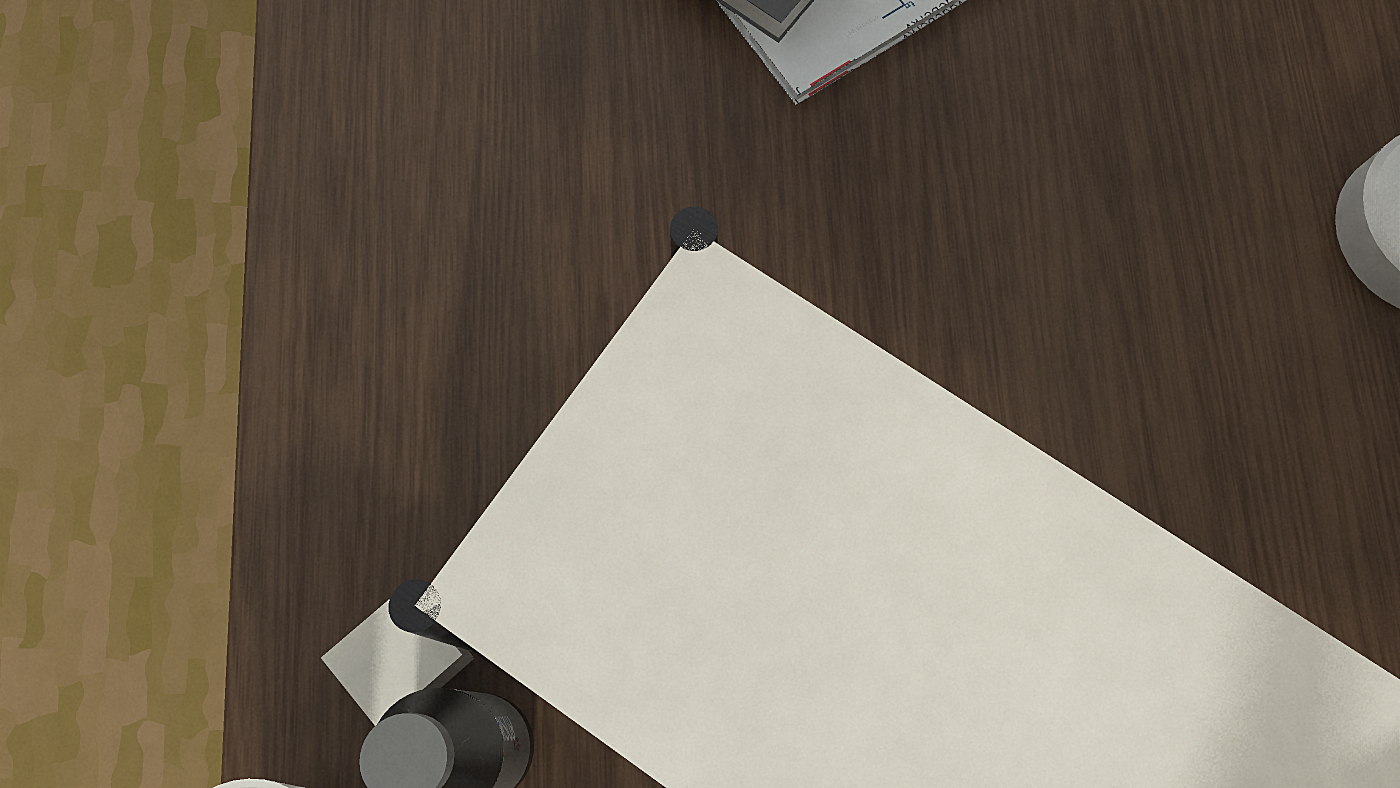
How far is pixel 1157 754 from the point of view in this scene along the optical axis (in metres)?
0.398

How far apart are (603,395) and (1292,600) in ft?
1.216

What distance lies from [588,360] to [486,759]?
0.226 meters

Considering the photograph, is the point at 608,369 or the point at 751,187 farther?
the point at 751,187

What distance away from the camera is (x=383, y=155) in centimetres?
64.0

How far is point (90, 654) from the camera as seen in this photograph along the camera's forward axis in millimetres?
1202

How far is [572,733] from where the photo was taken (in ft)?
1.843

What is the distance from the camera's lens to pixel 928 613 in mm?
410

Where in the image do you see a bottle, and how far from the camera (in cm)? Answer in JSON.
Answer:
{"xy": [448, 742], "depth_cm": 41.6}

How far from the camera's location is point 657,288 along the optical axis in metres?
0.440

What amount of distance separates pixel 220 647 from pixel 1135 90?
1004mm

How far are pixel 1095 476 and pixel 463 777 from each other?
34.1cm

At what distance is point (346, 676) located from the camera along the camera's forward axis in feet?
1.762

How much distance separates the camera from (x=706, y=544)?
1.363 feet

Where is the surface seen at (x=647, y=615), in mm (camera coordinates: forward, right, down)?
(409, -18, 76)

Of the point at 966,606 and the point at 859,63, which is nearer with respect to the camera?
the point at 966,606

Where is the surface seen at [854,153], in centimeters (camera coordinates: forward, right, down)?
(64.1, 8.3, -13.0)

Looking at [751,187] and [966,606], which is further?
[751,187]
